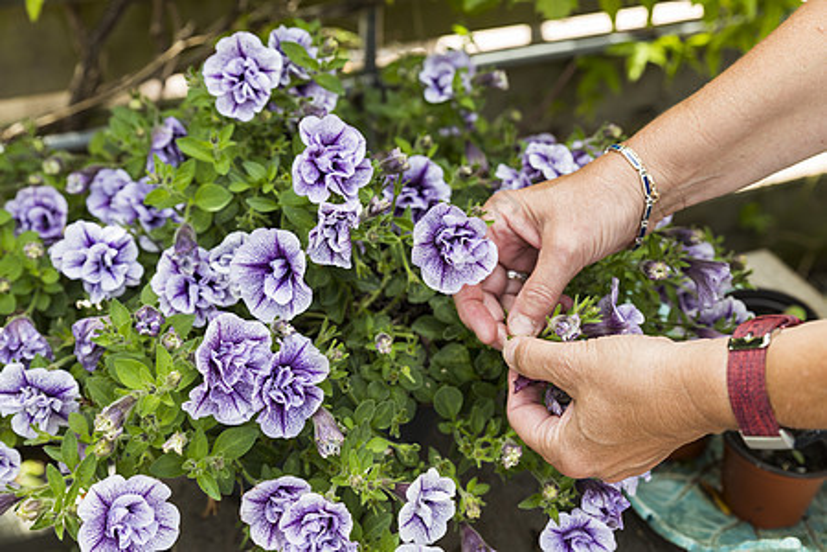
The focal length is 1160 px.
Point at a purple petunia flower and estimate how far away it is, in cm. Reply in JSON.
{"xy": [230, 370], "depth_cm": 53.3}
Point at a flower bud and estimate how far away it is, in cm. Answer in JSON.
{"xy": [326, 433], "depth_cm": 55.7}
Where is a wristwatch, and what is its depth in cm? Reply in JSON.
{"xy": [756, 383], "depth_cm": 51.1}
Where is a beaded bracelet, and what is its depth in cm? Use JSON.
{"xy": [645, 183], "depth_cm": 63.3}
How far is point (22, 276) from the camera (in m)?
0.647
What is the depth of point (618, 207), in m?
0.627
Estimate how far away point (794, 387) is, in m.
0.505
